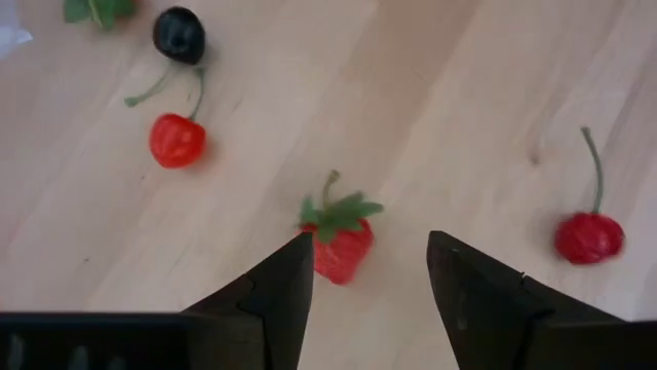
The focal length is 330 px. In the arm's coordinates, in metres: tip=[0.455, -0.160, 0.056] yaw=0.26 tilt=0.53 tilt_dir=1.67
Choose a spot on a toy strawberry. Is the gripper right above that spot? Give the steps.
Toy strawberry: pixel (339, 242)
Where the gripper would land: (352, 246)
Gap right in the picture ≈ -0.005 m
Gap up in the picture ≈ 0.002 m
Picture right, in the arm's axes = (cos(yaw), sin(yaw)) = (cos(0.26), sin(0.26)) = (0.966, 0.257)
Picture up, in the arm's axes = (-sin(yaw), cos(yaw)) = (-0.257, 0.966)
Move = gap right × picture right + gap up × picture up = -0.005 × (0.966, 0.257) + 0.002 × (-0.257, 0.966) = (-0.005, 0.001) m
Target = tip + move = (0.455, -0.160) + (-0.005, 0.001) = (0.450, -0.159) m
Length of the move = √((-0.005)² + 0.001²) = 0.005 m
Lined up (within 0.02 m)? 0.005 < 0.02, so yes
